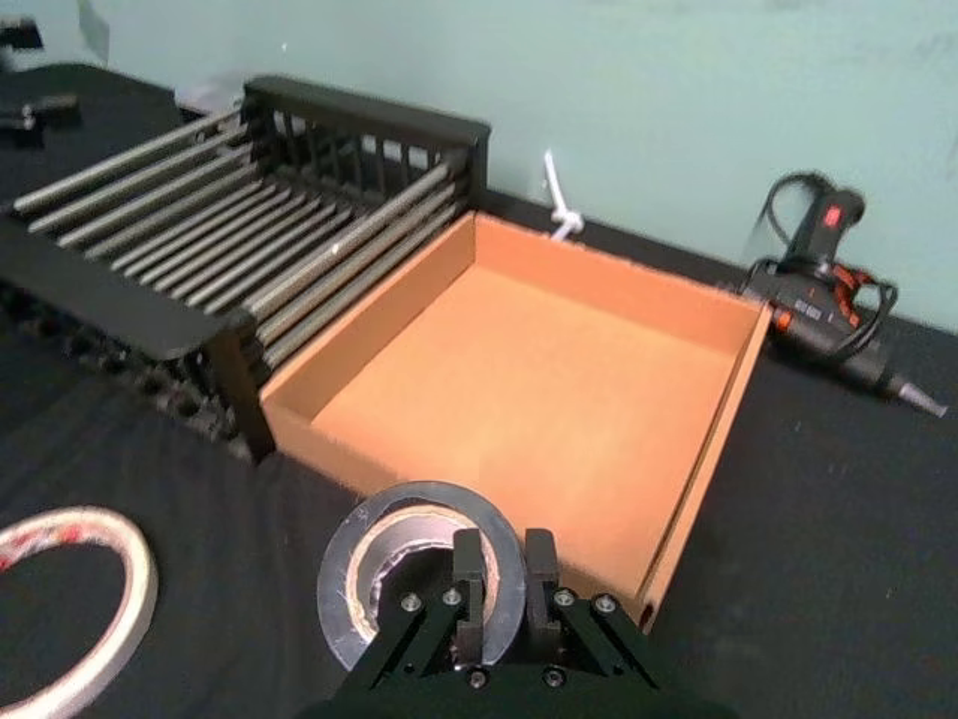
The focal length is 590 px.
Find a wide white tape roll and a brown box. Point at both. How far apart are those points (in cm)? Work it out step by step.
Wide white tape roll: pixel (78, 525), depth ≈ 26.6 cm
Brown box: pixel (563, 381), depth ≈ 33.9 cm
Offset across the image ≈ 23.9 cm
Depth offset = 33.9 - 26.6 = 7.3 cm
Straight-line distance = sqrt(offset across the image^2 + depth offset^2) = sqrt(23.9^2 + 7.3^2) = 25.0 cm
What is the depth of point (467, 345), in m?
0.36
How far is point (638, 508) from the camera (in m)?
0.28
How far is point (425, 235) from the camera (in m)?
0.37
